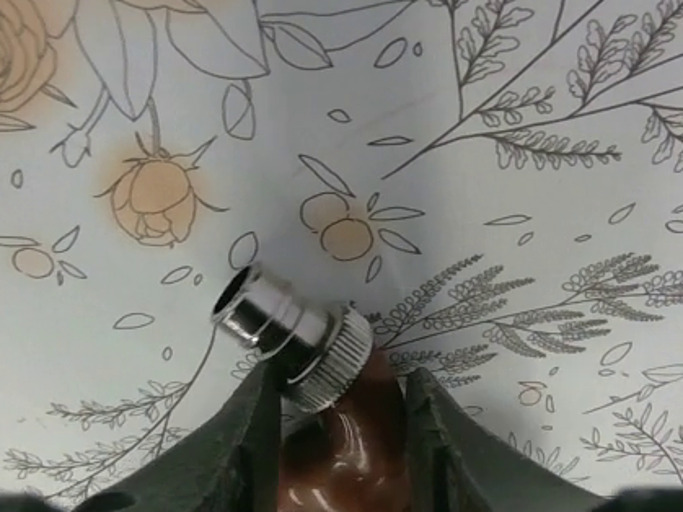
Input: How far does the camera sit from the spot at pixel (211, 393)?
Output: 153 mm
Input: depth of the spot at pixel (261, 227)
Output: 130 mm
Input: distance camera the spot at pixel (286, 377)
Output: 132 mm
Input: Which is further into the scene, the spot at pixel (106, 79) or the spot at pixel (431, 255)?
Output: The spot at pixel (431, 255)
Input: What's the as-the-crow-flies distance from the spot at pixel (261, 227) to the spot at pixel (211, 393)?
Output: 48 mm
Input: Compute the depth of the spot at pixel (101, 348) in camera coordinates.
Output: 144 mm
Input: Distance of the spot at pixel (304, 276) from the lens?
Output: 137 mm
